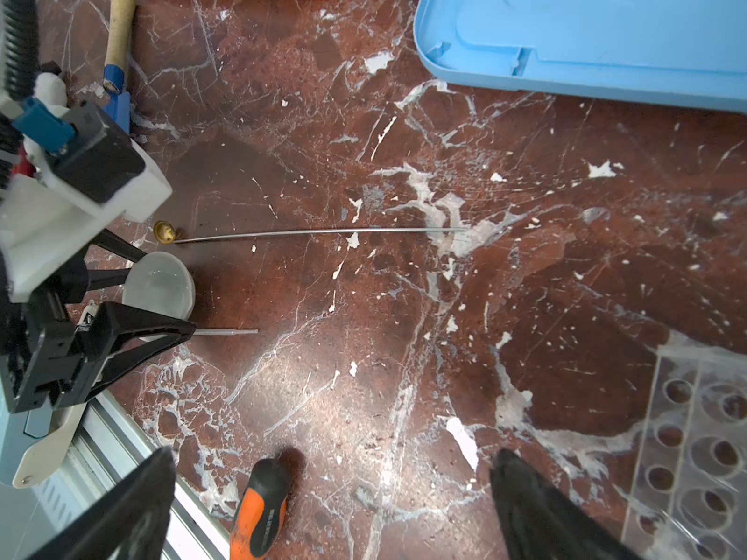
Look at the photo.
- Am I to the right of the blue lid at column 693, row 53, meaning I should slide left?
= Nope.
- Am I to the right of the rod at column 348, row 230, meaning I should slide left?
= Nope.
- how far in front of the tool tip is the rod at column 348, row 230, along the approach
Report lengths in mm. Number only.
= 147
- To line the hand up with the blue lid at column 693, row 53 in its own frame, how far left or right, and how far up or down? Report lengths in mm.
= 183 right and 112 up
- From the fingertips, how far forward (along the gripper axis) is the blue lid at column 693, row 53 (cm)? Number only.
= 12.4
